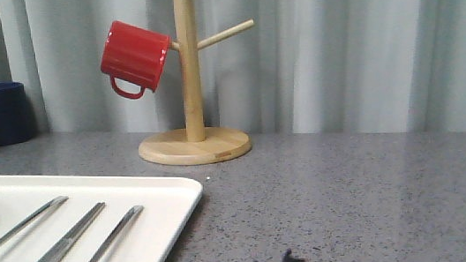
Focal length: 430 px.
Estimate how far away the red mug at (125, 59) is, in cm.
48.1
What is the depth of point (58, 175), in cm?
50.6
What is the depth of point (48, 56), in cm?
65.6
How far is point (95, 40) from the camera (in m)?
0.665
